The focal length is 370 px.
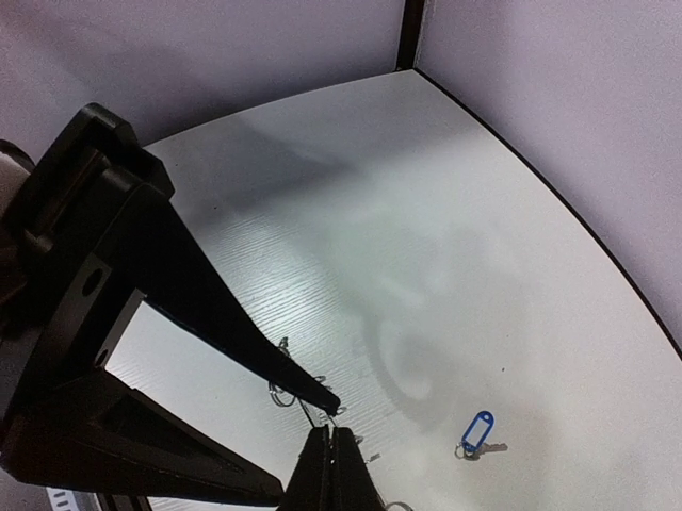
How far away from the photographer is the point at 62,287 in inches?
2.45

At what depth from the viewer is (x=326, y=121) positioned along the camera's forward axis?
0.598m

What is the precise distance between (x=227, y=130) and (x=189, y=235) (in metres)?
0.565

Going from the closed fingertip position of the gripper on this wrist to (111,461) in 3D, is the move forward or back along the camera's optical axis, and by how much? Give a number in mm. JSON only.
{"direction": "back", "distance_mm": 28}

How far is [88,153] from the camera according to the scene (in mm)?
72

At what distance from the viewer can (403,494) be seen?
0.996 feet

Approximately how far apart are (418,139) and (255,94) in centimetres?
33.2

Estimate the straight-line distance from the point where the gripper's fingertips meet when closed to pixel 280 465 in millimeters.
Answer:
276

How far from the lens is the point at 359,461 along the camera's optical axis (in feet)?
0.244

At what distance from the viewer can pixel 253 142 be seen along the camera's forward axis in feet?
1.851

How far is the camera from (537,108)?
532 millimetres

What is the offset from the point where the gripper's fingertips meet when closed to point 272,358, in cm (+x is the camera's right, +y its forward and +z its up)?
(-1.5, -0.4, 2.6)

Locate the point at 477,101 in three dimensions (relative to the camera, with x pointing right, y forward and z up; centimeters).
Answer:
(29.7, 65.6, 31.5)

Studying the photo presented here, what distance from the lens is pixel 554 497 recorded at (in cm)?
29.0

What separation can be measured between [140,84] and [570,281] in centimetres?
74.8

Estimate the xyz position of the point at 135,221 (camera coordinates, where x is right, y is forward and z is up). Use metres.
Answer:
(-0.042, 0.071, 0.008)

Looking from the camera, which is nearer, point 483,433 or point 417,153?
point 483,433

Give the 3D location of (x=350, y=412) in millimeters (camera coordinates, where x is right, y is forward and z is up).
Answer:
(19, 349, -159)

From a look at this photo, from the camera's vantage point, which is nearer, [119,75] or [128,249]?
[128,249]

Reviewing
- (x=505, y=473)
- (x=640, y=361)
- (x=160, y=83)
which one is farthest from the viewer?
(x=160, y=83)

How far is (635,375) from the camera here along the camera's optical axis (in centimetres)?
36.4

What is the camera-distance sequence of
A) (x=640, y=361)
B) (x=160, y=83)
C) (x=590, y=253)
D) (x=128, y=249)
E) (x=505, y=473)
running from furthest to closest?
(x=160, y=83), (x=590, y=253), (x=640, y=361), (x=505, y=473), (x=128, y=249)

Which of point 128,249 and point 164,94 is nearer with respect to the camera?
point 128,249

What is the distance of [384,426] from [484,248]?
0.271m

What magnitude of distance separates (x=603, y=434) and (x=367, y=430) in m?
0.302

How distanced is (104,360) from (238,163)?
0.466m

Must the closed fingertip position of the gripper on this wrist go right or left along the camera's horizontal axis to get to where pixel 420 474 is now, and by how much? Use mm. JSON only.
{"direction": "right", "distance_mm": 89}
